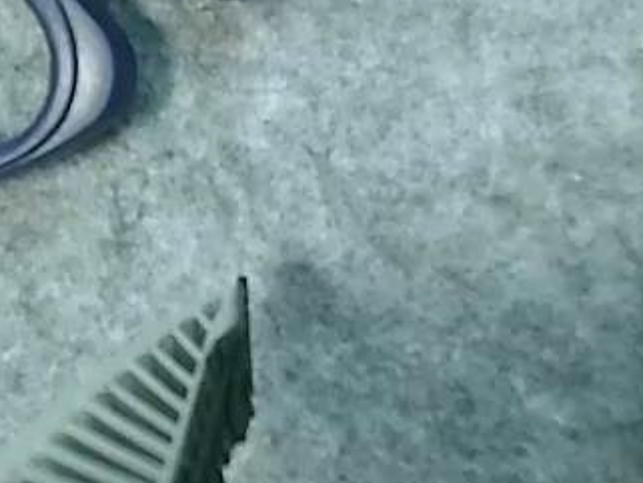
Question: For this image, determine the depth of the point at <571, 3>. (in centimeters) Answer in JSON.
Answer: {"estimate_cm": 10.8}

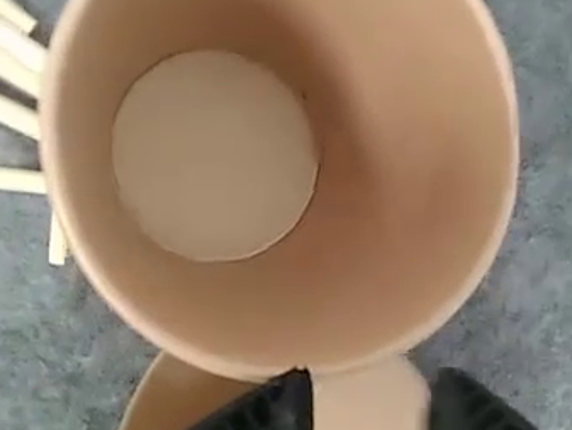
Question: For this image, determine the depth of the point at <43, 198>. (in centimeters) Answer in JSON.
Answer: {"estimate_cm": 20.9}

